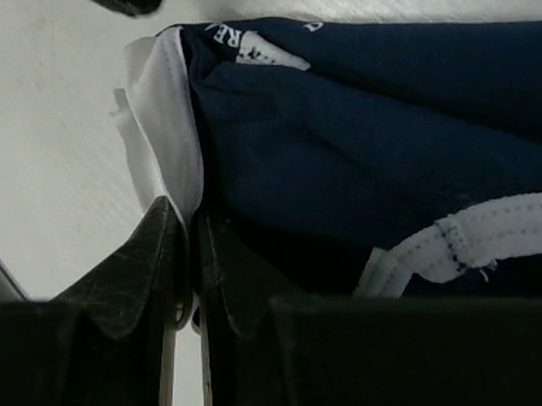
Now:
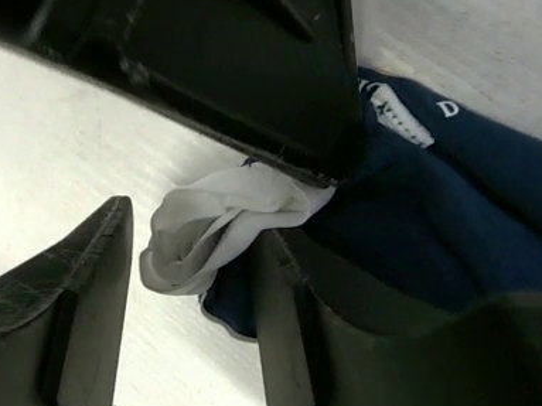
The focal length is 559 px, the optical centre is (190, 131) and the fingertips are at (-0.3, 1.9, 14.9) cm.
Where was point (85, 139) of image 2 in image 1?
[42, 68]
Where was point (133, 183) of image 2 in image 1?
[81, 113]
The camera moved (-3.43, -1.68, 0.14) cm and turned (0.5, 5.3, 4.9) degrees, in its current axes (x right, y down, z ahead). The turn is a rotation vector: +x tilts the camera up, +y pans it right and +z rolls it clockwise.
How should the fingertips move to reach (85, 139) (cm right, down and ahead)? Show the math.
Same point in image 1: (42, 68)
Lens distortion: small
With the camera's turn undone = (42, 68) rotated by (-0.5, -5.3, -4.9) degrees = (-20, 87)
Disparity in x = -20 - 85 = -105 px
Pixels from centre = -20 - 190 = -210 px
Depth = (focal length * move right - pixels from centre * move ahead) / disparity = (559 * (-3.43) - (-210) * 0.14) / (-105) = (-1917.37 - (-29.4)) / (-105) = -1887.97 / (-105) = 18.0 cm
Right of the camera = (x - centre x) * depth / focal length = (85 - 190) * 18.0 / 559 = -3.4 cm
Down from the camera = (y - centre y) * depth / focal length = (139 - 131) * 18.0 / 559 = 0.3 cm
From the fingertips = (right, down, depth) - fingertips = (-3.4, 0.3, 18.0) - (-0.3, 1.9, 14.9) = (-3.1, -1.6, 3.1) cm
Between the fingers? no
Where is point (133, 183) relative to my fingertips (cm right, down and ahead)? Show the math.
Same point in image 1: (81, 113)
Lens distortion: small
With the camera's turn undone = (81, 113) rotated by (-0.5, -5.3, -4.9) degrees = (25, 129)
Disparity in x = 25 - 133 = -108 px
Pixels from centre = 25 - 190 = -165 px
Depth = (focal length * move right - pixels from centre * move ahead) / disparity = (559 * (-3.43) - (-165) * 0.14) / (-108) = (-1917.37 - (-23.1)) / (-108) = -1894.27 / (-108) = 17.5 cm
Right of the camera = (x - centre x) * depth / focal length = (133 - 190) * 17.5 / 559 = -1.8 cm
Down from the camera = (y - centre y) * depth / focal length = (183 - 131) * 17.5 / 559 = 1.6 cm
From the fingertips = (right, down, depth) - fingertips = (-1.8, 1.6, 17.5) - (-0.3, 1.9, 14.9) = (-1.5, -0.3, 2.6) cm
Between the fingers? no
